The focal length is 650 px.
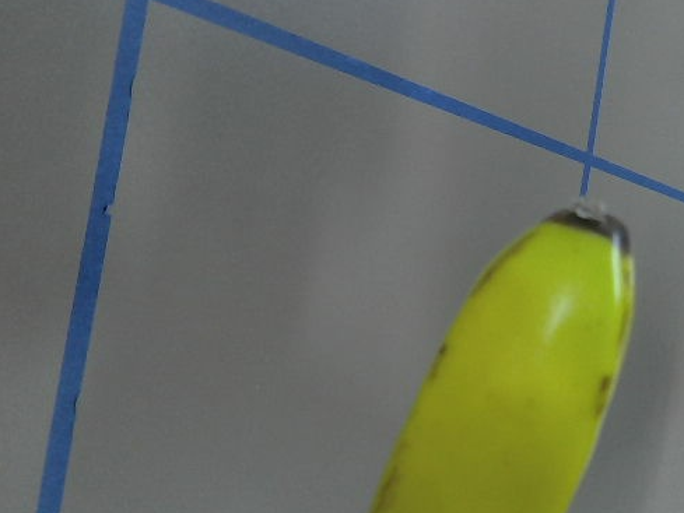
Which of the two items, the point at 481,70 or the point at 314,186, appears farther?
the point at 481,70

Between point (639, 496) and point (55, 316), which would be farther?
point (639, 496)

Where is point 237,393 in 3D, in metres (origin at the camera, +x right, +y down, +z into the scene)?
(-0.055, 0.072, 0.346)

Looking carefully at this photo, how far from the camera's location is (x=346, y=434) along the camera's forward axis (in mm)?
399

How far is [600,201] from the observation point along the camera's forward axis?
1.829 feet

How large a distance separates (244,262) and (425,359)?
0.525 feet

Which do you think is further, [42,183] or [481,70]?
[481,70]

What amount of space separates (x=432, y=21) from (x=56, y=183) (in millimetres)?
250

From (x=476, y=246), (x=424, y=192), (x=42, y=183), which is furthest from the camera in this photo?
(x=476, y=246)

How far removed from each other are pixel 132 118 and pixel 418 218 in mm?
194

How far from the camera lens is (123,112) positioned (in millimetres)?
291

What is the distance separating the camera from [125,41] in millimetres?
287

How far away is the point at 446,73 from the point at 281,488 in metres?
0.275

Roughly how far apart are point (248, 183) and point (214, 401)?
11.3 cm

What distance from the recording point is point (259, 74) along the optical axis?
0.332 meters

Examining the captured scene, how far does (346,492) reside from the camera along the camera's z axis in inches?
15.91

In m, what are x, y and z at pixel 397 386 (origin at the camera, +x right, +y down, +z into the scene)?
(0.036, 0.084, 0.423)

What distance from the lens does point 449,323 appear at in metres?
0.448

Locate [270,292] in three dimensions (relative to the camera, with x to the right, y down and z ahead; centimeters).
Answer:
(-3.8, 2.0, 35.2)

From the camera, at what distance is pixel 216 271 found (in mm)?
330

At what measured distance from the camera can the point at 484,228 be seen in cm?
46.1

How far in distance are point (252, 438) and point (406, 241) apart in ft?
0.496

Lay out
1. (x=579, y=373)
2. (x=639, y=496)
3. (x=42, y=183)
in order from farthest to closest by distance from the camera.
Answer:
(x=639, y=496)
(x=42, y=183)
(x=579, y=373)
